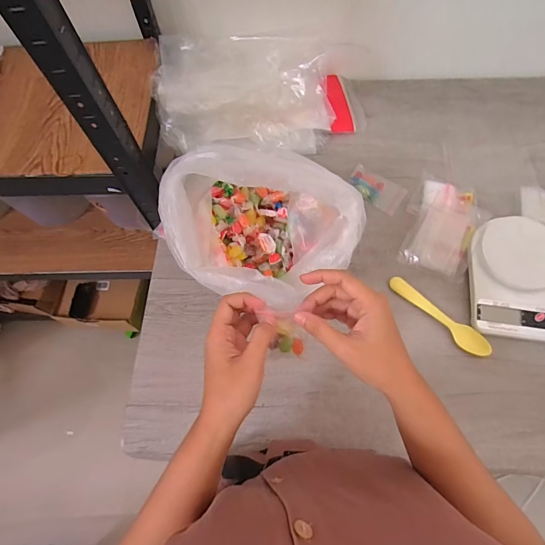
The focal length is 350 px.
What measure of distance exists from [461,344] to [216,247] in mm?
360

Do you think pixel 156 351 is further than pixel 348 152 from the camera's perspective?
No

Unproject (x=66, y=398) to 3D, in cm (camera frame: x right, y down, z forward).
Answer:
(-91.9, 56.1, 155.8)

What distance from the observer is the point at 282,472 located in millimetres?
306

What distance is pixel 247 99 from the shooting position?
0.59 m

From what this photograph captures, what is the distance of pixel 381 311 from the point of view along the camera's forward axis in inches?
11.44

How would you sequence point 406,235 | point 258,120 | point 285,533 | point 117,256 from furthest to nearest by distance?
point 117,256 > point 258,120 > point 406,235 > point 285,533

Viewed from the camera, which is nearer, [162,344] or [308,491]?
[308,491]

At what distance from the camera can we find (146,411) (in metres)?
0.47

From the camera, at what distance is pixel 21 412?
1444 mm

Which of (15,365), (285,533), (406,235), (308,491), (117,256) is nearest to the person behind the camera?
(285,533)

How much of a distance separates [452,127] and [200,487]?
714 mm

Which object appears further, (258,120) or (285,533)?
(258,120)

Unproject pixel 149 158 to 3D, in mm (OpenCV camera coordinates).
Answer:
(-201, -186, 570)

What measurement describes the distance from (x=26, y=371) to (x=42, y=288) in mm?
535

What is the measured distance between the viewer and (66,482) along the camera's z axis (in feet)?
5.16

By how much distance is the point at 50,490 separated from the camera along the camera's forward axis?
152.2 centimetres

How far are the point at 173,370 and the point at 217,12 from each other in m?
0.63

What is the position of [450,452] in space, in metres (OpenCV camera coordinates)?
(0.142, 0.144, 0.280)

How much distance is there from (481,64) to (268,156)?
0.53 meters

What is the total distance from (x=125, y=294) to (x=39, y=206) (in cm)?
40.3

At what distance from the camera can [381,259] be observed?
54.1 cm

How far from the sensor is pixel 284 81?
588 millimetres
